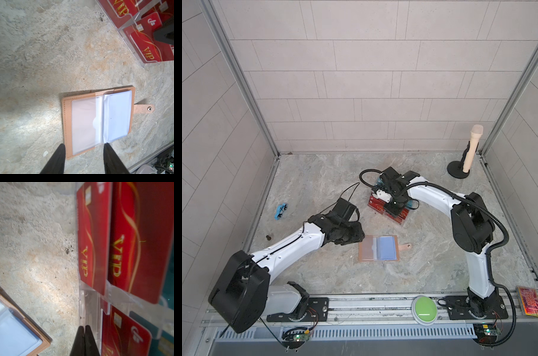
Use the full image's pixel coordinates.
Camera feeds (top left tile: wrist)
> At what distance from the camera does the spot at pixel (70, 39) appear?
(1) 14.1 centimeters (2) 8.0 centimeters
1
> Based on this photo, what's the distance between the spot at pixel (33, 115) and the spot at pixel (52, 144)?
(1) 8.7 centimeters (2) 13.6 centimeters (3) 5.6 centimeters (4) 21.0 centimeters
3
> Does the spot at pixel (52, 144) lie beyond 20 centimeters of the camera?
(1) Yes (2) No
2
